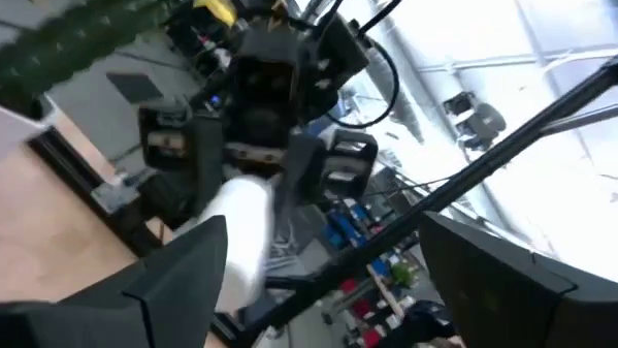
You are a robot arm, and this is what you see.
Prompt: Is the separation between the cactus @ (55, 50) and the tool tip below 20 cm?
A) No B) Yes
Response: A

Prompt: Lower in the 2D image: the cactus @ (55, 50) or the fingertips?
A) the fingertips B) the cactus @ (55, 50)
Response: A

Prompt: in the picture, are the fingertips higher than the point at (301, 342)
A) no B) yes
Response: B

